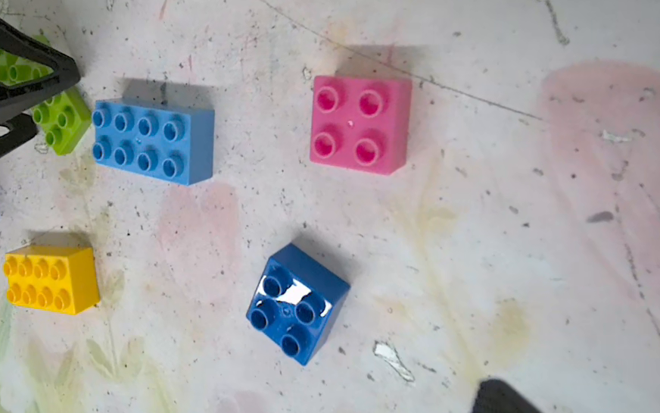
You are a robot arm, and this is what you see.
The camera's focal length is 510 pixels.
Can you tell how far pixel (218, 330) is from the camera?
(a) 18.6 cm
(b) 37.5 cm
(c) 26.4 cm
(c)
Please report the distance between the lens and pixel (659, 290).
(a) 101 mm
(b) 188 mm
(b)
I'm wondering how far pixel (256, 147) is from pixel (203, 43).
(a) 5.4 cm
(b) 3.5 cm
(a)
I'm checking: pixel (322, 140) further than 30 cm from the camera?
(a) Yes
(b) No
(b)
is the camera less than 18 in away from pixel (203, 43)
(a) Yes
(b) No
(a)
